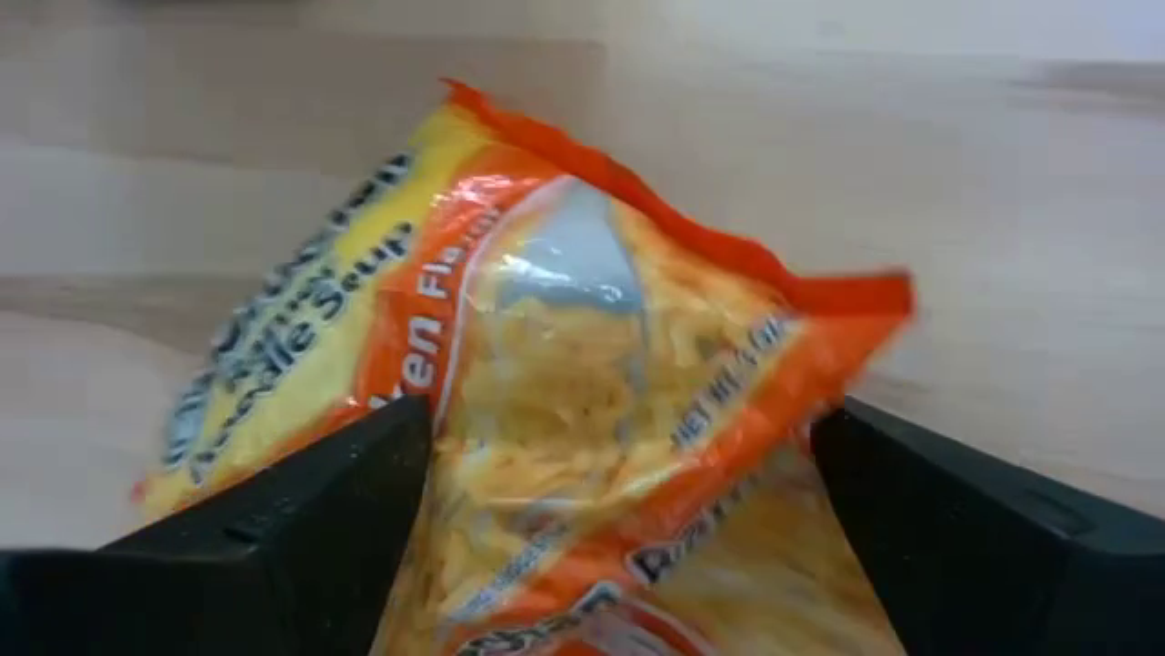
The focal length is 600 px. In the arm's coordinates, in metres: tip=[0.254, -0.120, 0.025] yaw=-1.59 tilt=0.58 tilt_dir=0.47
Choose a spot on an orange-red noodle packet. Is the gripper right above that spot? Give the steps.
Orange-red noodle packet: at (545, 347)
Spot straight below the gripper: (639, 432)
Gap right in the picture ≈ -0.012 m
Gap up in the picture ≈ 0.015 m
Picture right, in the arm's axes = (cos(yaw), sin(yaw)) = (cos(-1.59), sin(-1.59)) = (-0.019, -1.000)
Picture up, in the arm's axes = (-sin(yaw), cos(yaw)) = (1.000, -0.019)
Move = gap right × picture right + gap up × picture up = -0.012 × (-0.019, -1.000) + 0.015 × (1.000, -0.019) = (0.015, 0.012) m
New position = tip + move = (0.254, -0.120) + (0.015, 0.012) = (0.269, -0.108) m
Distance to move = √(0.015² + 0.012²) = 0.019 m
Lined up (within 0.02 m)? 0.019 < 0.02, so yes
